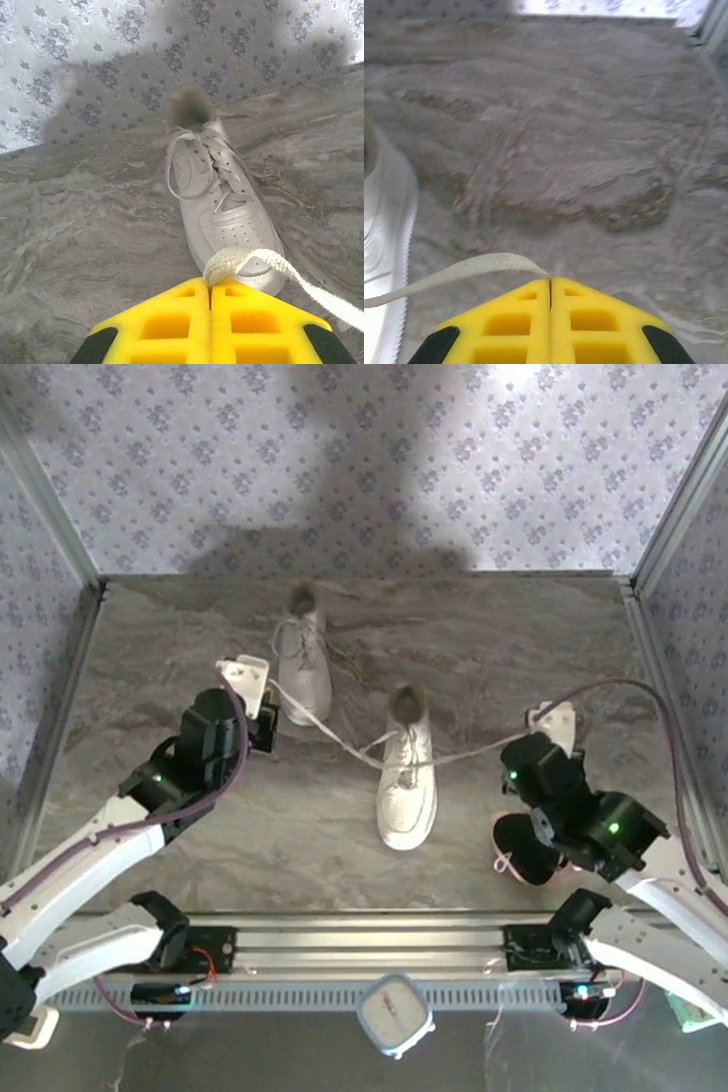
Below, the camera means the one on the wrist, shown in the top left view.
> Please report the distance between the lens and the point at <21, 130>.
55.8 cm
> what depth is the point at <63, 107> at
53.8 cm
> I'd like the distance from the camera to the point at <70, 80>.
50.8 cm
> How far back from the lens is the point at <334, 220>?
35.6 cm
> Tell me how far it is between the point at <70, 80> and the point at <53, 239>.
26.4 cm
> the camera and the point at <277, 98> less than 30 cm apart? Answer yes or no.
no
